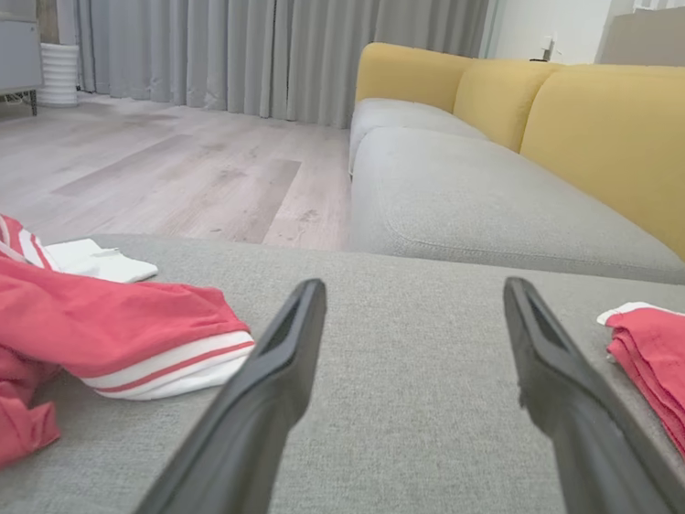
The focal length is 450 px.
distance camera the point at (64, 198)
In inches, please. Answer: 63.6 in
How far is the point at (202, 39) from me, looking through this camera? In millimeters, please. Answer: 3574 mm
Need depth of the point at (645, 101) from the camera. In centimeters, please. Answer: 92.4 cm
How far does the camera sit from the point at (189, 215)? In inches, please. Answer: 62.0 in
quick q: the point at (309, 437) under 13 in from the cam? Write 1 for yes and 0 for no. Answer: 1
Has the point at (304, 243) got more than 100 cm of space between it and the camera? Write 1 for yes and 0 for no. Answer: 1
